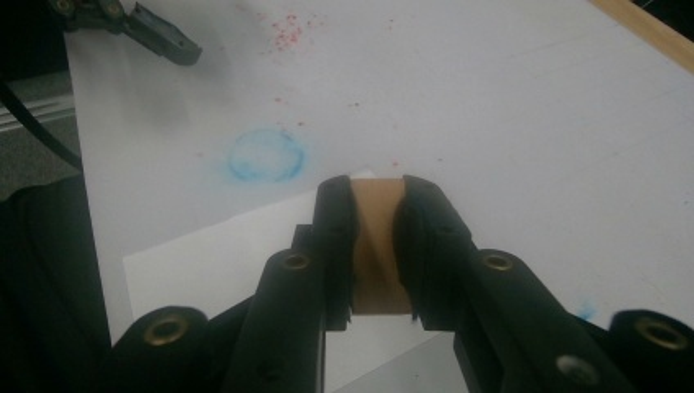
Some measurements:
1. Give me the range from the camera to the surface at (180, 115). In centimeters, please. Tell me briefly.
24.5 centimetres.
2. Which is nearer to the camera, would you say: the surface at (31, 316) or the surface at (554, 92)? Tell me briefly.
Pretty sure it's the surface at (31, 316).
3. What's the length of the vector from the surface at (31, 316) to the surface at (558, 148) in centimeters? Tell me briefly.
Best guess: 37.7 centimetres.
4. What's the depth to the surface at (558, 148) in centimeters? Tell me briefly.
I'd estimate 25.9 centimetres.
